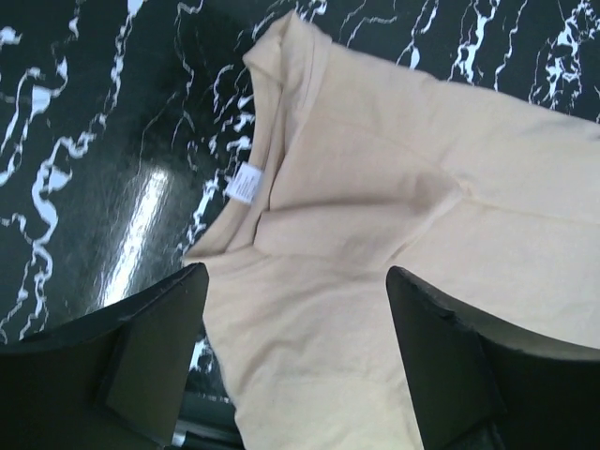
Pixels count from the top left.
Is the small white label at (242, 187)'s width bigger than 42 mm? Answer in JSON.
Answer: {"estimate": false}
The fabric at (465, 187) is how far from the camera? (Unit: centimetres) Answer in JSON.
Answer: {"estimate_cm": 36.8}
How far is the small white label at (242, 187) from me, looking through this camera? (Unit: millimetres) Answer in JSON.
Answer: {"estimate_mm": 317}
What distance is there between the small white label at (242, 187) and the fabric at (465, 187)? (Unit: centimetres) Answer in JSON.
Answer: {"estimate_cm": 22.3}
